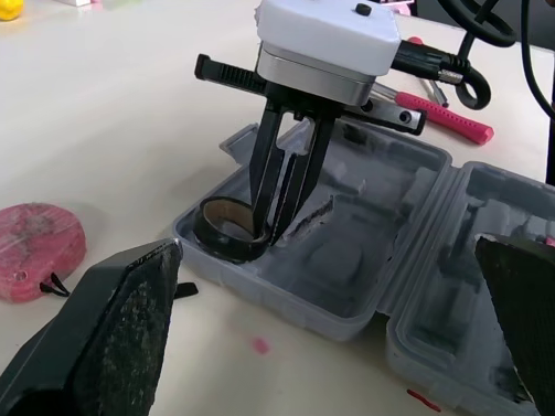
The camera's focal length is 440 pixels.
The estimated depth of the case at pixel <359, 258> from the camera is 0.244m.
Point <313, 180> appears at a camera distance of 0.220m.
Along the camera's viewing axis, point <413, 336> is 0.196m out.
The camera sees point <136, 204> at a depth of 0.270m.
